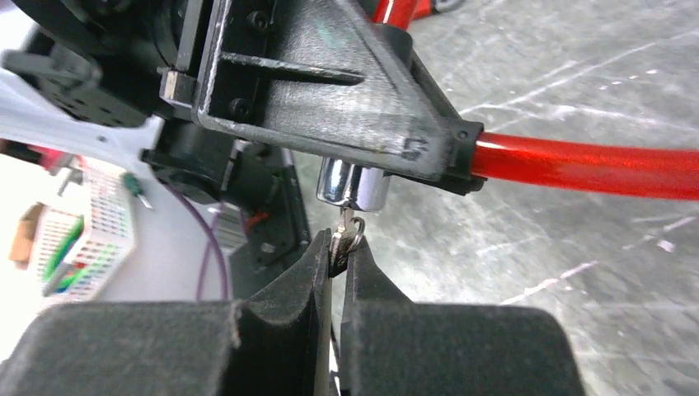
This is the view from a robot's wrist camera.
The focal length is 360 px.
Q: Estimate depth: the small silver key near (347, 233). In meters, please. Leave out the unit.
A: 0.125
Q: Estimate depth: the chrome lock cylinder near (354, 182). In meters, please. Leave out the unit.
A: 0.115
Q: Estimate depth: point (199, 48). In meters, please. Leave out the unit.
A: 0.125
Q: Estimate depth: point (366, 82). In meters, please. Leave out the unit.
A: 0.102
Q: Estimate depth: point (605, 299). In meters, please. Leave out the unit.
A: 0.224
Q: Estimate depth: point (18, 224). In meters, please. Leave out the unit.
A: 2.223
